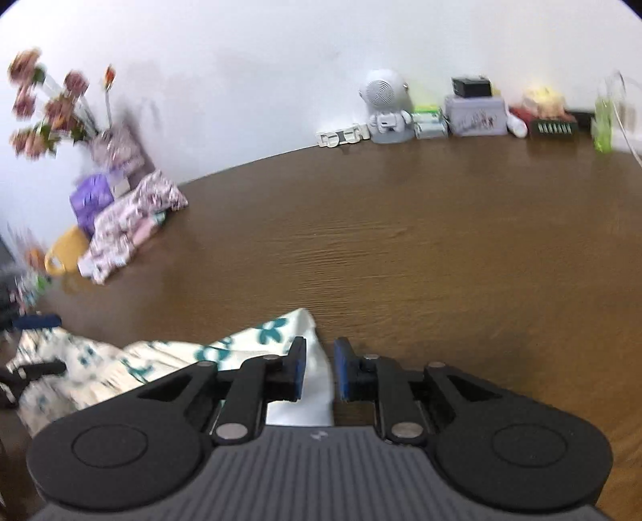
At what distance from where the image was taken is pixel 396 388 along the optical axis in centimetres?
7.6

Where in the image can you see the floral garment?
[257,341]

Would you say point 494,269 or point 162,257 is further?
point 162,257

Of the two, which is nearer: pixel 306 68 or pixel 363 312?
pixel 363 312

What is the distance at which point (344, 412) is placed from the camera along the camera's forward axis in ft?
0.464

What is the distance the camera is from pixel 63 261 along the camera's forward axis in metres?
0.515

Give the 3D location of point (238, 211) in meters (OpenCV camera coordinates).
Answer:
(-0.122, -0.090, 0.423)

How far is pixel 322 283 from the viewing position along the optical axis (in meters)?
0.246

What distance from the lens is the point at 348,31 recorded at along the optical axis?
419mm

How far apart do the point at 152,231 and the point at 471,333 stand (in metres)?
0.519

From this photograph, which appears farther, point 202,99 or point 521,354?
point 202,99

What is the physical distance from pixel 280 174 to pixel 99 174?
1.486 ft

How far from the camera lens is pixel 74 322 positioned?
0.336 m

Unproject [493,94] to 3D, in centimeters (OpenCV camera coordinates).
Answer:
(29.8, -30.9, 39.2)

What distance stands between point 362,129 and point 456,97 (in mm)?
188

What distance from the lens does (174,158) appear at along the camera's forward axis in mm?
685

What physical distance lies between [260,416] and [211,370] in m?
0.027

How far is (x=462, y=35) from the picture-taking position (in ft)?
1.204
